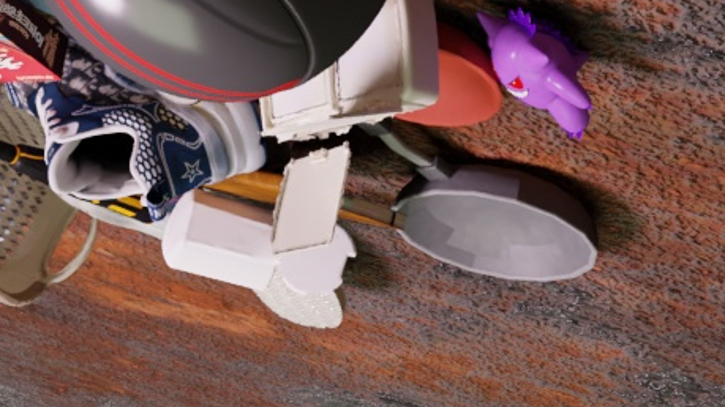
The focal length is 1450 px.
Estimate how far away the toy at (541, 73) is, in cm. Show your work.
Edge pixels: (477, 19), (591, 102)
Actual size across the view ≈ 9.5 cm
Size in pixels = √((591 - 477)² + (102 - 19)²) = 141 px
Distance = focal length × actual size / size in pixels = 1450 × 9.5 / 141 = 97.7 cm
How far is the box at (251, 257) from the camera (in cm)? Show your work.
Edge pixels: (165, 220), (342, 268)
Actual size across the view ≈ 16.7 cm
Size in pixels = √((342 - 165)² + (268 - 220)²) = 183 px
Distance = focal length × actual size / size in pixels = 1450 × 16.7 / 183 = 132.3 cm
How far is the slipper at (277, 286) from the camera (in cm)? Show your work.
Edge pixels: (198, 196), (343, 267)
Actual size across the view ≈ 16.0 cm
Size in pixels = √((343 - 198)² + (267 - 196)²) = 161 px
Distance = focal length × actual size / size in pixels = 1450 × 16.0 / 161 = 144.1 cm
